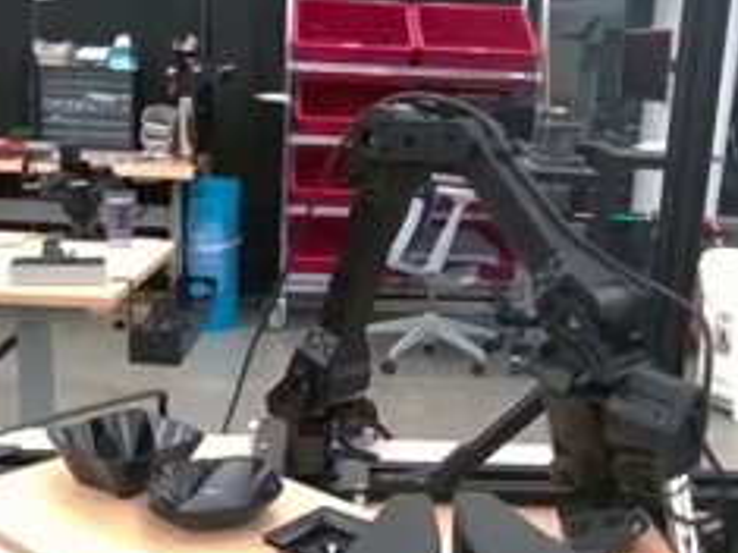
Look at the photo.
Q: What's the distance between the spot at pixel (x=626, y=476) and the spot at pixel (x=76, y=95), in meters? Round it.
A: I get 4.44m.
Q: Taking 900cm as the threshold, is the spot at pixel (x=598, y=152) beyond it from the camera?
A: Nope
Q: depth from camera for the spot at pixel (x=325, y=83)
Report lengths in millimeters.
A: Roughly 4724mm from the viewpoint.
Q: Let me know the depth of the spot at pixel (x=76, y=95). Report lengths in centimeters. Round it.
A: Maybe 487cm.
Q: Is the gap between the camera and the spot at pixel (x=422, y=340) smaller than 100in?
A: Nope
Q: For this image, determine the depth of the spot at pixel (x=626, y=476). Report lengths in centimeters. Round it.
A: Roughly 86cm.
